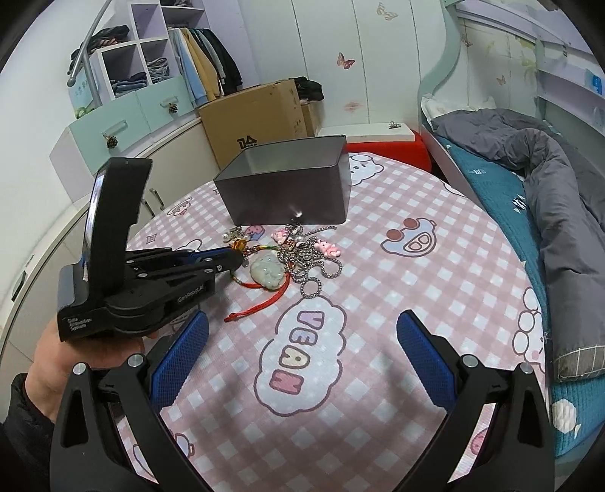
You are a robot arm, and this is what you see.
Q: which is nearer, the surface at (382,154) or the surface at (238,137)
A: surface at (238,137)
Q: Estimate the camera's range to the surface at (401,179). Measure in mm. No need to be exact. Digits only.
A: 280
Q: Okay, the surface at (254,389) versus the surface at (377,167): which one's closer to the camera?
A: surface at (254,389)
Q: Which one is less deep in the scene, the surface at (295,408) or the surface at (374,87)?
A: surface at (295,408)
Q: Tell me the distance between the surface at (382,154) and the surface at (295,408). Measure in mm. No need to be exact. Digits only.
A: 1433
